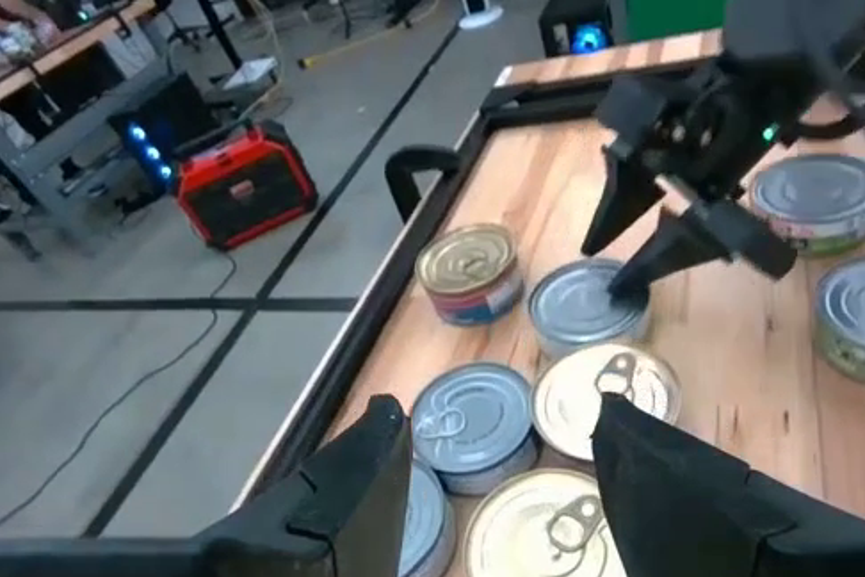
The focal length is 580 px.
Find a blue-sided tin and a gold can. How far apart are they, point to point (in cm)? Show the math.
Blue-sided tin: at (431, 524), depth ≈ 32.9 cm
Gold can: at (616, 367), depth ≈ 35.4 cm
Difference across the image ≈ 14.3 cm
Depth difference = 35.4 - 32.9 = 2.5 cm
Total distance = sqrt(difference across the image^2 + depth difference^2) = sqrt(14.3^2 + 2.5^2) = 14.5 cm
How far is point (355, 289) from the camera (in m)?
2.071
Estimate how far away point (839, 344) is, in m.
0.335
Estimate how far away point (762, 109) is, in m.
0.338
